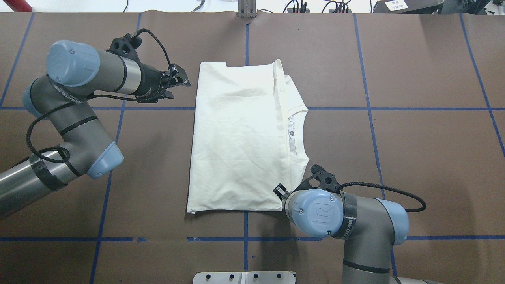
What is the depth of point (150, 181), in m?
0.814
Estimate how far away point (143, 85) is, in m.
0.602
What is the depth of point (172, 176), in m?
0.820
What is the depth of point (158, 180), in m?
0.815
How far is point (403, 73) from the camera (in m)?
0.948
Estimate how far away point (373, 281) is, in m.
0.441
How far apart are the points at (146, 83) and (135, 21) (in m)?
0.571
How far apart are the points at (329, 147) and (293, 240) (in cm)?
29.9
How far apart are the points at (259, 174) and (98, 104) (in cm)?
57.3
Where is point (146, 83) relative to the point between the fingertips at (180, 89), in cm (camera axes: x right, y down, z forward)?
-2.8, 1.9, -16.6
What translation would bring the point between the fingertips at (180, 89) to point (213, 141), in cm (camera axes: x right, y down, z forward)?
8.0, 14.4, 8.0
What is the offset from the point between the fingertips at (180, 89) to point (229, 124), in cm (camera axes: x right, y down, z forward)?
12.6, 9.0, 10.2
